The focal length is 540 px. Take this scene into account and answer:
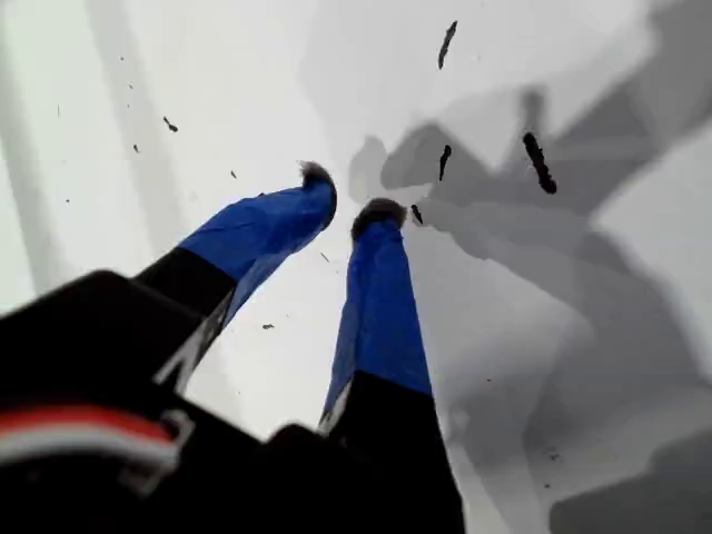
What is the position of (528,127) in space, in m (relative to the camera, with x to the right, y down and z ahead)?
(0.051, -0.041, 0.159)

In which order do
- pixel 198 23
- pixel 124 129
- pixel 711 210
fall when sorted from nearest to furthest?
1. pixel 711 210
2. pixel 198 23
3. pixel 124 129

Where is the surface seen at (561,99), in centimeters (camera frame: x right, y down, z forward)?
(5.8, -4.7, 15.2)

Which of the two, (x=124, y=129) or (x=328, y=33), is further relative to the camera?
(x=124, y=129)

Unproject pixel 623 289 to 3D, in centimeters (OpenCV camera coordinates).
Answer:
(7.7, 0.6, 15.6)

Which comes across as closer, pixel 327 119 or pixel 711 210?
pixel 711 210

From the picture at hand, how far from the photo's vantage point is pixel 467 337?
19.1cm

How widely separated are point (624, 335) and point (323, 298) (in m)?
0.12

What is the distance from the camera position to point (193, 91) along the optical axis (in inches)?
9.55

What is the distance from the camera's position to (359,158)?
0.650ft

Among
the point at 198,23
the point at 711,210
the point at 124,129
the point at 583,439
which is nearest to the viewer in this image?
the point at 711,210

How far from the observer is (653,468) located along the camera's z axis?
0.542 feet

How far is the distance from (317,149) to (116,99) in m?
0.13

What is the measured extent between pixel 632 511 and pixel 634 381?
1.76 inches

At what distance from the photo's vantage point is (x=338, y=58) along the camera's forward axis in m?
0.19

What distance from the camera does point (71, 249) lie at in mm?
355

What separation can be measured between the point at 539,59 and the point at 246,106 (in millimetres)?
120

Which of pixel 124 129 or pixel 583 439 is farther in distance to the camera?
pixel 124 129

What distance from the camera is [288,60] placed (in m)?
0.21

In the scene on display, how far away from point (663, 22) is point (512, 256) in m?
0.07

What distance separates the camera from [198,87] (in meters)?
0.24

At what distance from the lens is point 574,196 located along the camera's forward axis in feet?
0.52

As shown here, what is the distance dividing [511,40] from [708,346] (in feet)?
0.33
